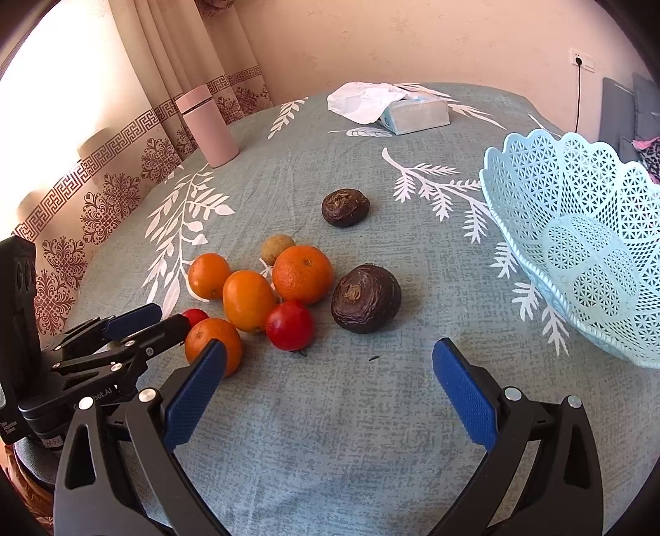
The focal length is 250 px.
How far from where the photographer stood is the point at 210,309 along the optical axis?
7.50 inches

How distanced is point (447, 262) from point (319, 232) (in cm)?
10.7

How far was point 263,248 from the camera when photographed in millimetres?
191

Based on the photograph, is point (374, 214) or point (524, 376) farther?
point (374, 214)

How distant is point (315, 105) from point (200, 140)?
24.1 cm

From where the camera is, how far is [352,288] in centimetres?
14.2

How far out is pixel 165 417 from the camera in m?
0.056

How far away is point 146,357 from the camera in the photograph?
4.54 inches

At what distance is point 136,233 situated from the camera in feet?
1.067

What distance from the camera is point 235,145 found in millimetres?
423

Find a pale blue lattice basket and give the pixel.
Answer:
(536, 173)

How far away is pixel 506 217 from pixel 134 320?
0.293m

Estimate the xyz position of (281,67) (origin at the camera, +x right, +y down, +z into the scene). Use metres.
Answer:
(-0.199, -0.886, 0.836)

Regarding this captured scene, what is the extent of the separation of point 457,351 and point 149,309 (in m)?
0.228

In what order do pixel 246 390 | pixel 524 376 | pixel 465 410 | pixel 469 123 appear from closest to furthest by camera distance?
pixel 465 410 → pixel 524 376 → pixel 246 390 → pixel 469 123

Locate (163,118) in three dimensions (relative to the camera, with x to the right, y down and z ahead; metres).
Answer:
(-0.425, -0.394, 0.470)

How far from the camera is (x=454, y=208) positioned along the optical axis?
187mm

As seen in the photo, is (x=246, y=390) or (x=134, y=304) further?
(x=134, y=304)
